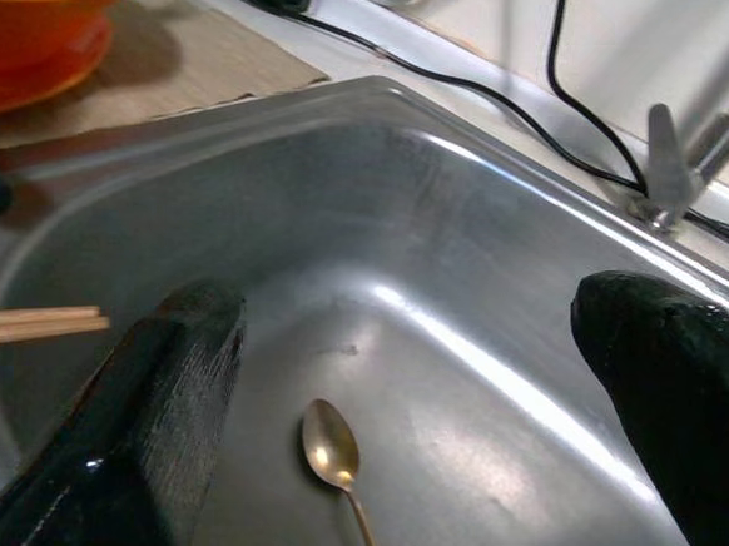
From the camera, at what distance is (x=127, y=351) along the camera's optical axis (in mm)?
70

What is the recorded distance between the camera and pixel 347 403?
415 millimetres

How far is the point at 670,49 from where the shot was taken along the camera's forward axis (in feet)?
1.291

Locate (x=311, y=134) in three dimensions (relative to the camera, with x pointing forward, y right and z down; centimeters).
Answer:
(36.5, -3.8, -10.1)

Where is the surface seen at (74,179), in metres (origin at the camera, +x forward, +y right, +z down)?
(0.236, -0.136, -0.044)

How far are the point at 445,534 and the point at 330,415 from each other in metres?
0.120

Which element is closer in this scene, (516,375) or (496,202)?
(496,202)

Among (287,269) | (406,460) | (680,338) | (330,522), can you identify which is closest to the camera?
(680,338)

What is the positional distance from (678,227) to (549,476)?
23.2cm

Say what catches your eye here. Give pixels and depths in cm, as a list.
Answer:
- spoon (336, 460): 36.5 cm

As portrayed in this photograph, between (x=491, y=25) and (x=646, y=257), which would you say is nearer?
(x=646, y=257)

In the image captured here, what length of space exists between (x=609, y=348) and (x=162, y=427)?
74 mm

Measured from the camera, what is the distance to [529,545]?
38.1 cm

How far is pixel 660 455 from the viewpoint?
0.078 meters

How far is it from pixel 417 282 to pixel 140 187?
28.0 cm

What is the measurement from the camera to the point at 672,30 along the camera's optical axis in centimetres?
38.8

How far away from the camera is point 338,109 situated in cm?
38.8

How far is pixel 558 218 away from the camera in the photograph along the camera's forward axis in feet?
1.288
